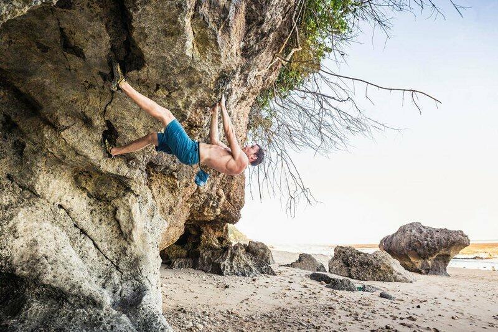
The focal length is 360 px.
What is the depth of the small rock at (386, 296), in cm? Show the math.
Endpoints: (379, 293), (395, 297)
Actual size ≈ 30.7 cm
Size in the image = sqrt((395 - 379)^2 + (297 - 293)^2) = 16 px
Distance from the camera = focal length * actual size / size in the image = 360 * 30.7 / 16 = 690.8 cm
